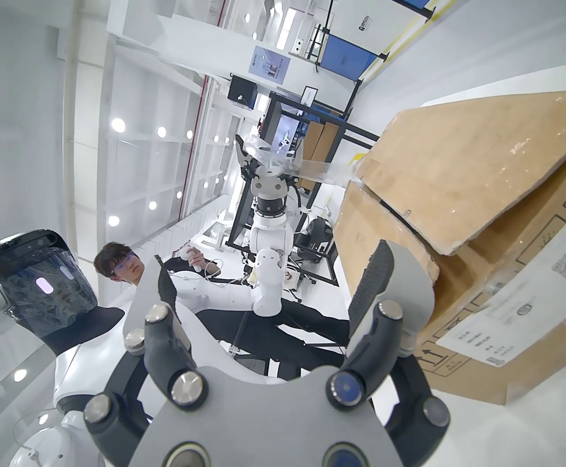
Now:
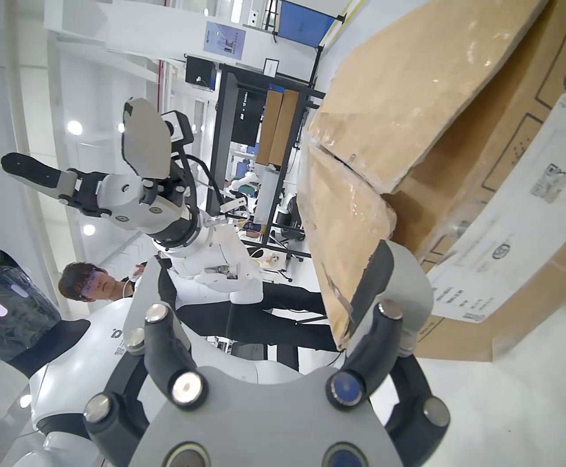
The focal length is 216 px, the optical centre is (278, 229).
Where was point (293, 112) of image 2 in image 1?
[331, 144]
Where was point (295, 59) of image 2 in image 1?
[333, 90]
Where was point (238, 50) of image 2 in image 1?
[280, 75]
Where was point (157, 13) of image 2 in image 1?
[211, 32]
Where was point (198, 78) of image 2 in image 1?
[239, 97]
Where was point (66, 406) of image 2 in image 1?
[90, 388]
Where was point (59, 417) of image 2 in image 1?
[82, 397]
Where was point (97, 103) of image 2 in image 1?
[143, 106]
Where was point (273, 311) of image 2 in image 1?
[283, 328]
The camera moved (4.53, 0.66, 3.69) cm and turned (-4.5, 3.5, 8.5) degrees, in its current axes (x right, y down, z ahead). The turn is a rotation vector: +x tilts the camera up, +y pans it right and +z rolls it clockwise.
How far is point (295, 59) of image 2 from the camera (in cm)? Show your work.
Same point in image 1: (333, 90)
Lens distortion: too large to triangulate
Depth ≈ 320.0 cm
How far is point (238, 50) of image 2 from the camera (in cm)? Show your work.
Same point in image 1: (280, 75)
Lens distortion: too large to triangulate
Depth ≈ 317.8 cm
